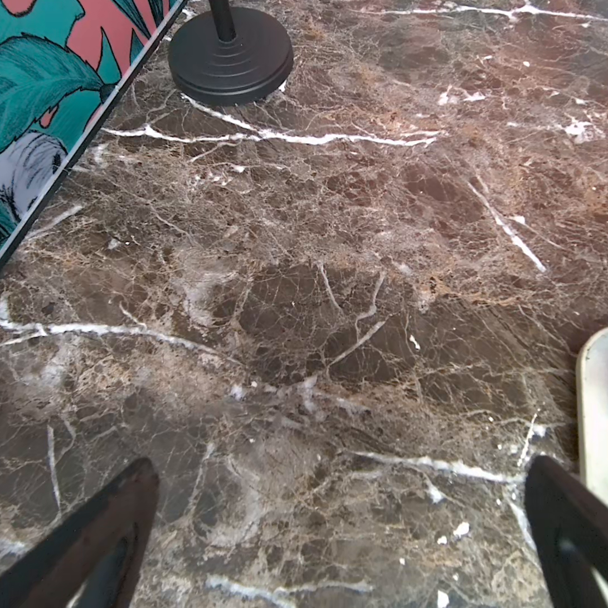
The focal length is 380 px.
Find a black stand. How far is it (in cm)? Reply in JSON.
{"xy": [229, 54], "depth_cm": 33.5}
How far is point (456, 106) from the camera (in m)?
0.34
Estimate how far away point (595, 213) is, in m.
0.29
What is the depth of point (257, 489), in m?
0.21
